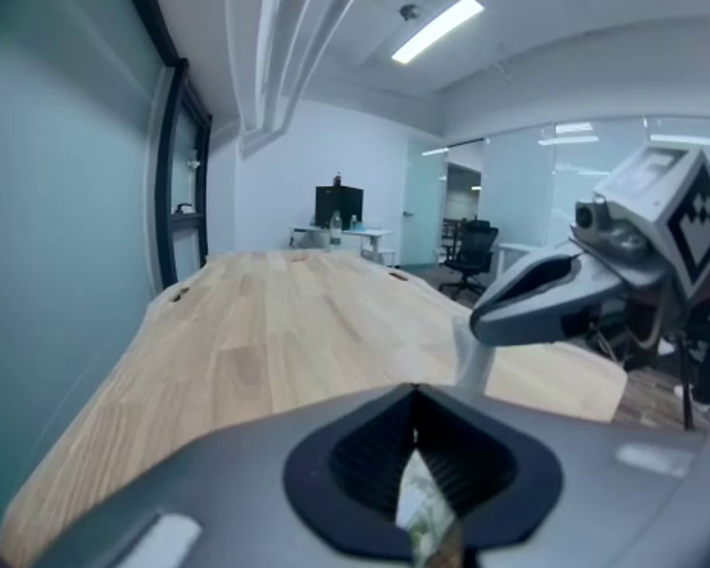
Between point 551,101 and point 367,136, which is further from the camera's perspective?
point 367,136

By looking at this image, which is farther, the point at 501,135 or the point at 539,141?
the point at 501,135

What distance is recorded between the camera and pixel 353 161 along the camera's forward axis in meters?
3.283

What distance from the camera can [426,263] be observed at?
4.286 meters

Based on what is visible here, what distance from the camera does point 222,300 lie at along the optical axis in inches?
22.45

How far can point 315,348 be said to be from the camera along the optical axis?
372 millimetres

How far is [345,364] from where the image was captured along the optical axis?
0.333 metres

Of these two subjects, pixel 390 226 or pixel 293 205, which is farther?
pixel 390 226

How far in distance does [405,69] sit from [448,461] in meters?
4.584

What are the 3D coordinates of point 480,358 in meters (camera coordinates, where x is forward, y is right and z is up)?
(0.151, 0.091, -0.057)

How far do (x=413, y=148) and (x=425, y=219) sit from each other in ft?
4.238

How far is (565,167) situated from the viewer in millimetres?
1850

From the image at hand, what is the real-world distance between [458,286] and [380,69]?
148.14 inches

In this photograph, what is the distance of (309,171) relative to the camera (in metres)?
3.116

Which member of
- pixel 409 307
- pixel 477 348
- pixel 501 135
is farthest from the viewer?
pixel 501 135

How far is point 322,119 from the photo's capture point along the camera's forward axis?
2954mm

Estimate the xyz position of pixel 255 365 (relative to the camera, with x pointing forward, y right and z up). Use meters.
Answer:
(0.326, -0.145, -0.116)

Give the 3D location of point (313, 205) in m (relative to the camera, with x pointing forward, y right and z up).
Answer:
(3.263, -0.614, 1.117)

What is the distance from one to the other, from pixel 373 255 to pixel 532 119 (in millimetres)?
2895

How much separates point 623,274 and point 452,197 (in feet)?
15.303

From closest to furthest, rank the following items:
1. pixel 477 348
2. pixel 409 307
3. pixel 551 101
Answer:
1. pixel 477 348
2. pixel 409 307
3. pixel 551 101

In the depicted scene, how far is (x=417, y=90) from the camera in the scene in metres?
3.248

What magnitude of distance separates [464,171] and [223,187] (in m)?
4.016
